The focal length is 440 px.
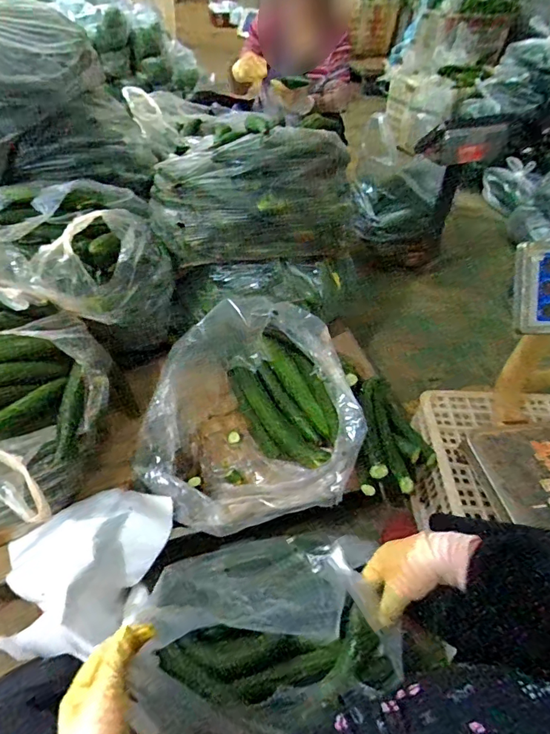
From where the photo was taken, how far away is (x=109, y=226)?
0.78 meters

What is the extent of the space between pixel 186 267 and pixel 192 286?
0.04 meters

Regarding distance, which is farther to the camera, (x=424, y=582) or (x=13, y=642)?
(x=13, y=642)

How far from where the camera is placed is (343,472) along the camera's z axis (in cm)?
80.8

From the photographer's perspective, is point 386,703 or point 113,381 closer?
point 386,703

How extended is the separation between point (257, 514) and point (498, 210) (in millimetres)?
2077

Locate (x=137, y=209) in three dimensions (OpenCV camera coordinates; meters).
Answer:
(-0.312, -0.358, 1.013)

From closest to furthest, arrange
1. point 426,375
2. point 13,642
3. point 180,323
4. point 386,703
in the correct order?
point 386,703, point 13,642, point 180,323, point 426,375

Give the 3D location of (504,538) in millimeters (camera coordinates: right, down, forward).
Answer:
(274, 204, 531)

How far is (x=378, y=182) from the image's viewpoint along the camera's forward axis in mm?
1507

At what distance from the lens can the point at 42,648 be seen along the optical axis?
0.64 meters

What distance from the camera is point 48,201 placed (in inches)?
34.95

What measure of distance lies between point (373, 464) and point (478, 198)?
2.10m

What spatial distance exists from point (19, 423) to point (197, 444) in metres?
0.36

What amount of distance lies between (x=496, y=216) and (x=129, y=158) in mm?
1861

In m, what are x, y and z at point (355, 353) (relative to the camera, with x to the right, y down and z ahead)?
(0.211, -0.036, 1.163)

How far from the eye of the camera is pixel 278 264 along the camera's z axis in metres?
1.03

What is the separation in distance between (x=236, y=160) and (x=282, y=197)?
0.13 meters

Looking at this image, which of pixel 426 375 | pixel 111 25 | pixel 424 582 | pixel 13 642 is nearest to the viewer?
pixel 424 582

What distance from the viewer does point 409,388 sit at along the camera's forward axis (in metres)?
1.72

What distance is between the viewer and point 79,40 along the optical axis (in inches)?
37.77

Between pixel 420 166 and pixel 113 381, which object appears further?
pixel 420 166

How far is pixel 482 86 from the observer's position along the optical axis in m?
2.13
